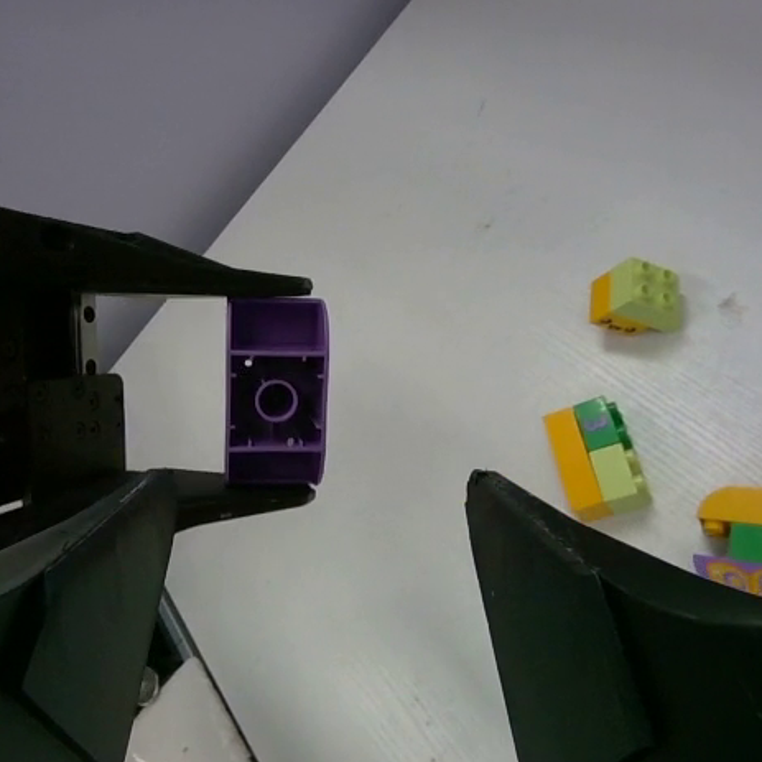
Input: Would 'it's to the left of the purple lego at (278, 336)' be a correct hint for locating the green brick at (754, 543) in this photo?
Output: no
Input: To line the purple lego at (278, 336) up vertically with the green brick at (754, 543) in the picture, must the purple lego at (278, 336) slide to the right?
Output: yes
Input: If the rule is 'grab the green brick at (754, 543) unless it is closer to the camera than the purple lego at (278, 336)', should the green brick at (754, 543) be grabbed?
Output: yes
